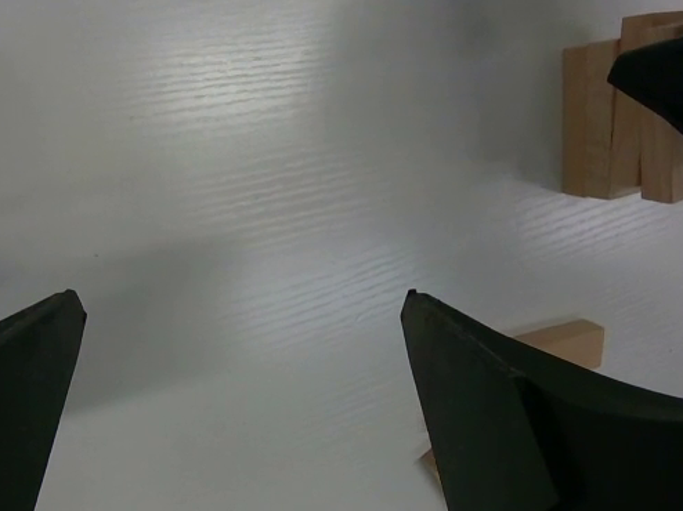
What width must the gripper clear to close on the wooden block located at (588,95)? Use a full sentence. The wooden block located at (588,95) has a width of 2.3 cm.
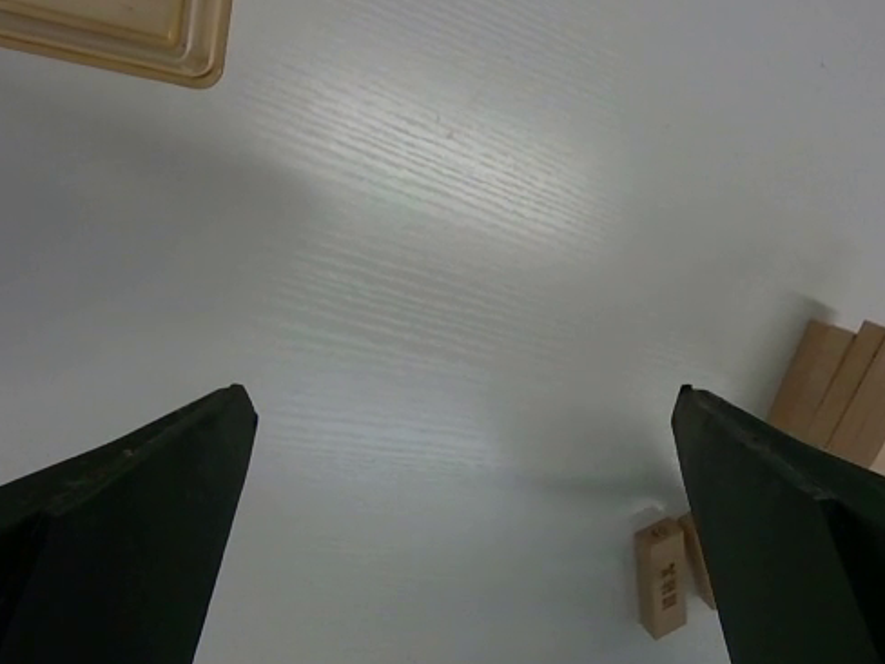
What width must the gripper clear to close on the light-tan wooden block located at (659,548)? Use a full sentence. The light-tan wooden block located at (659,548) has a width of 2.7 cm.
